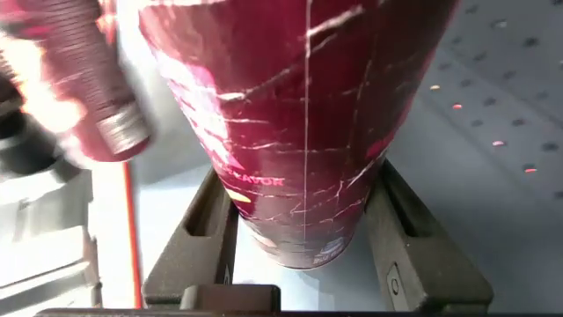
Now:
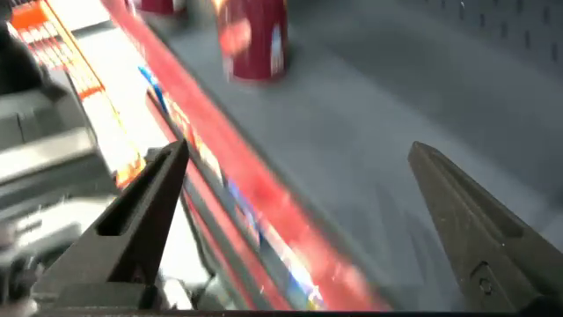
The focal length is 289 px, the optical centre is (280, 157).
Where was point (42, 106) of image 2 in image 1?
[52, 189]
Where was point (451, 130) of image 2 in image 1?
out of view
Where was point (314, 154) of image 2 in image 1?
out of view
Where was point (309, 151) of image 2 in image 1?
out of view
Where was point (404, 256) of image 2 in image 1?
out of view
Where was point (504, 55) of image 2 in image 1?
out of view
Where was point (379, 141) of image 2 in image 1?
out of view
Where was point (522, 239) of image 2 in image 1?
on the gripper
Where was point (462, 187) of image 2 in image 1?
on the gripper
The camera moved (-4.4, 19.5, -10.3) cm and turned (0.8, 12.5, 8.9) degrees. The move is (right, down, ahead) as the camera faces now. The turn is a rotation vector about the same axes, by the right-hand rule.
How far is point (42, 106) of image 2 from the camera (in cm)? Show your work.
Same point in image 1: (52, 189)
Lens distortion: small
Corrected for the turn = (52, 189) rotated by (-0.8, -12.5, -8.9) degrees = (-64, 250)
Disparity in y = 250 - 106 = 144 px
Pixels from centre = 250 - 157 = 93 px
Depth = (focal length · move down - pixels from centre · move ahead) / disparity = (289 · 19.5 - 93 · (-10.3)) / 144 = (5635.5 - (-957.9)) / 144 = 6593.4 / 144 = 45.8 cm
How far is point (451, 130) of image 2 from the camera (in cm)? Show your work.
Same point in image 1: out of view, so can't triangulate
Depth by eye ≈ 24.5 cm
